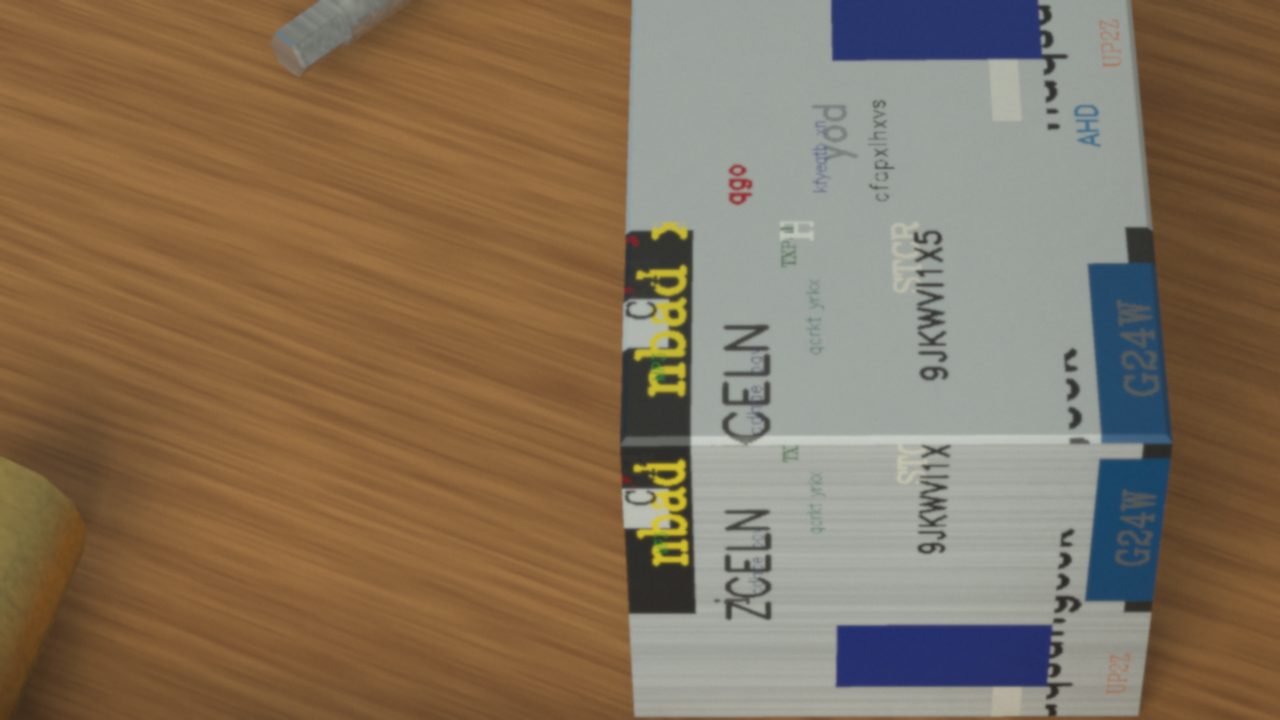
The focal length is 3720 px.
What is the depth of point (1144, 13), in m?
0.59
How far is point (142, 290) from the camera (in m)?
0.56
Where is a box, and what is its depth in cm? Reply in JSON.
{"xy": [889, 360], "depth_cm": 47.1}
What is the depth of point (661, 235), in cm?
48.5
